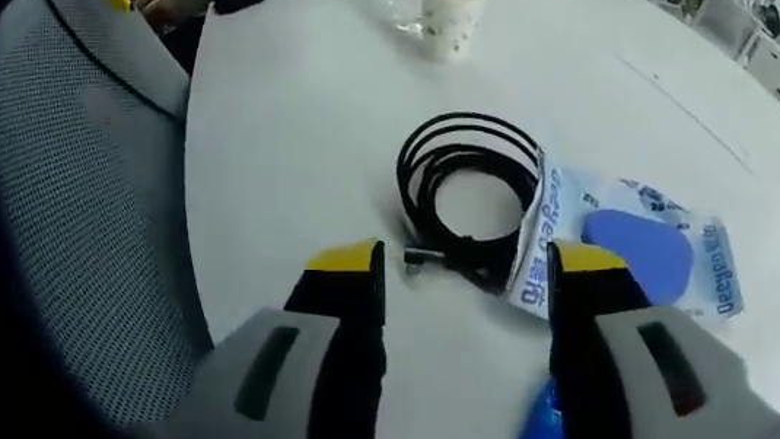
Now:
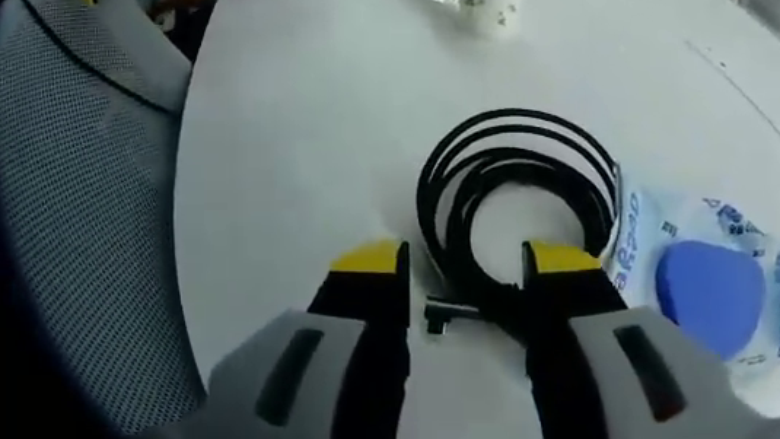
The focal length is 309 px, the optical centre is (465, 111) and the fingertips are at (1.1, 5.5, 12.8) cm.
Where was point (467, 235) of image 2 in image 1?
[433, 202]
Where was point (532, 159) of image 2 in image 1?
[480, 152]
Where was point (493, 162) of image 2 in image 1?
[449, 153]
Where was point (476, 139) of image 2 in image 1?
[435, 135]
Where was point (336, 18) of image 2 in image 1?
[317, 42]
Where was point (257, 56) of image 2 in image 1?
[251, 72]
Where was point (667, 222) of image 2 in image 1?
[587, 194]
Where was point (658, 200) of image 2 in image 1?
[577, 177]
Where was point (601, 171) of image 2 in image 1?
[533, 158]
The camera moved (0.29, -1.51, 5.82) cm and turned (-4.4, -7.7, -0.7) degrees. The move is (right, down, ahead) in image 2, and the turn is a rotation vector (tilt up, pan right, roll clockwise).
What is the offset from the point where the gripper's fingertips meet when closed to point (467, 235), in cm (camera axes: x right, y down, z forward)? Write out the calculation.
Match in image 1: (433, 202)
Lens distortion: small
With the camera's turn undone = (433, 202) rotated by (4.4, 7.7, 0.7) degrees = (474, 176)
Disparity in y = 176 - 235 = -59 px
Pixels from centre = 176 - 111 = 65 px
Depth = (focal length * move down - pixels from centre * move ahead) / disparity = (309 * (-1.51) - 65 * 5.82) / (-59) = (-466.59 - 378.3) / (-59) = -844.89 / (-59) = 14.3 cm
Right of the camera ~ 0.1 cm
Down from the camera ~ 6.1 cm
From the fingertips = (right, down, depth) - fingertips = (0.1, 6.1, 14.3) - (1.1, 5.5, 12.8) = (-1.0, 0.6, 1.5) cm
Between the fingers? no
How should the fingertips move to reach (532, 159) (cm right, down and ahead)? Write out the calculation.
Match in image 1: (480, 152)
Lens distortion: small
With the camera's turn undone = (480, 152) rotated by (4.4, 7.7, 0.7) degrees = (522, 129)
Disparity in y = 129 - 159 = -30 px
Pixels from centre = 129 - 111 = 18 px
Depth = (focal length * move down - pixels from centre * move ahead) / disparity = (309 * (-1.51) - 18 * 5.82) / (-30) = (-466.59 - 104.76) / (-30) = -571.35 / (-30) = 19.0 cm
Right of the camera ~ 4.3 cm
Down from the camera ~ 3.1 cm
From the fingertips = (right, down, depth) - fingertips = (4.3, 3.1, 19.0) - (1.1, 5.5, 12.8) = (3.2, -2.4, 6.2) cm
Between the fingers? no
